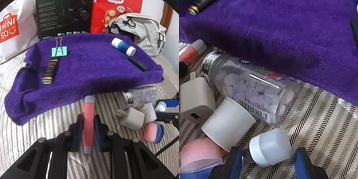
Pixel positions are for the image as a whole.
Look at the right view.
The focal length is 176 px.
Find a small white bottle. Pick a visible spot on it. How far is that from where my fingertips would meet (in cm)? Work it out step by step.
Where the fingertips would meet: pixel (269, 155), depth ~ 12.9 cm
Small white bottle: pixel (270, 146), depth ~ 11.0 cm
Ahead = object depth - fingertip depth = 11.0 - 12.9 = -1.9 cm
Right of the fingertips ~ 0.0 cm
Down from the fingertips ~ -1.1 cm
Distance = sqrt(ahead**2 + right**2 + down**2) = sqrt((-1.9)**2 + 0.0**2 + (-1.1)**2) = 2.2 cm
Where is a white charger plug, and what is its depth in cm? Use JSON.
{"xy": [195, 98], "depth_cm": 13.0}
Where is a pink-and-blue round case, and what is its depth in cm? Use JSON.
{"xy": [200, 155], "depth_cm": 11.8}
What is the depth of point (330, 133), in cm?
12.8
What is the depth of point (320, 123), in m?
0.13
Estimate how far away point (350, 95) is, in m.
0.13
